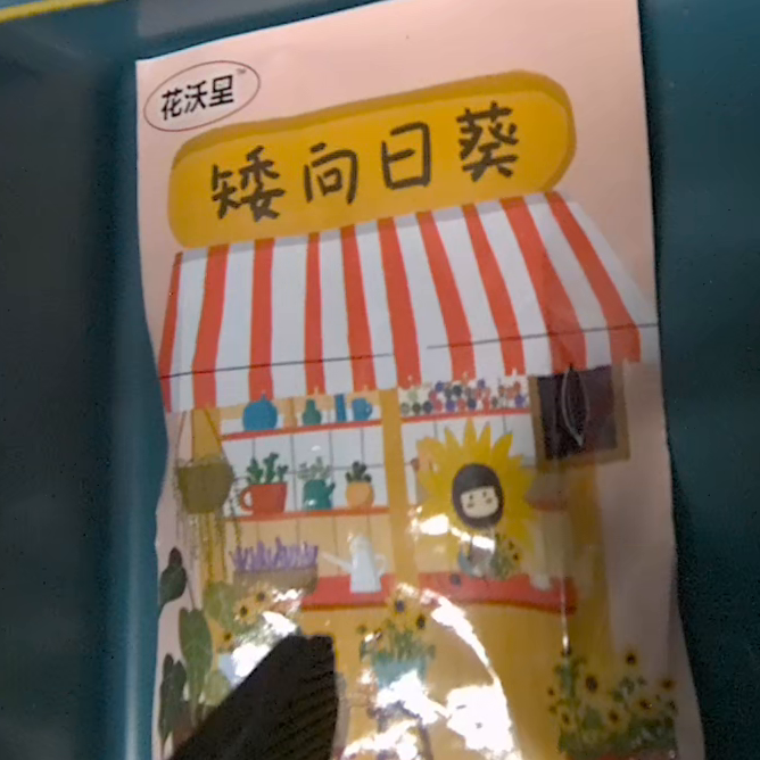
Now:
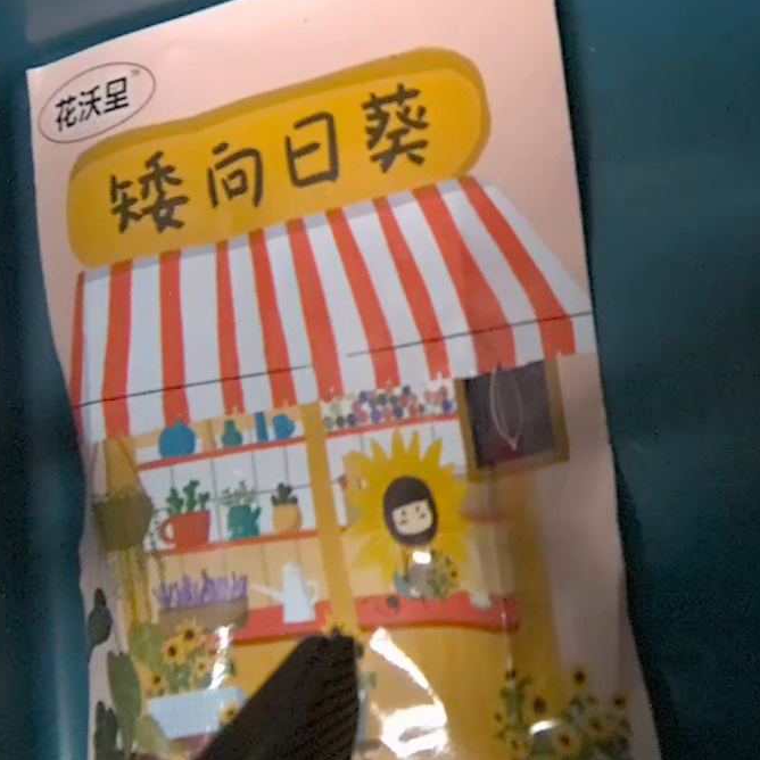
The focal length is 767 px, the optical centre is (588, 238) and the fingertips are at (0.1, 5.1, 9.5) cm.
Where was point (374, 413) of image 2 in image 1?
[449, 402]
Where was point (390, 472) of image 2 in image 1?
[461, 459]
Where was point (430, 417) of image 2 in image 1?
[502, 409]
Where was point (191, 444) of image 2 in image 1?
[273, 419]
